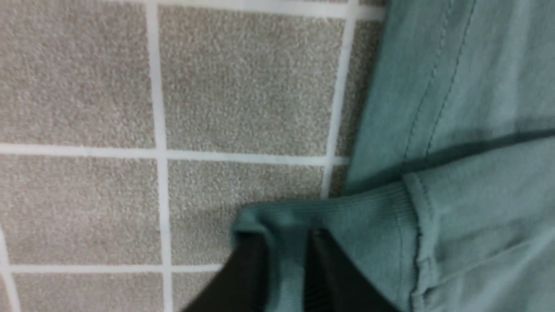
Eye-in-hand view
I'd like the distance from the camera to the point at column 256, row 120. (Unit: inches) 4.3 in.
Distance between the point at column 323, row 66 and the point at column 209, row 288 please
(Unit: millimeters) 62 mm.
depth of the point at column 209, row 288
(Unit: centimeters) 8.2 cm.
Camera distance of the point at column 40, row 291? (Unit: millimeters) 125 mm.
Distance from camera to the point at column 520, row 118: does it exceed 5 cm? Yep.
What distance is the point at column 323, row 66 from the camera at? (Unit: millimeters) 104 mm.
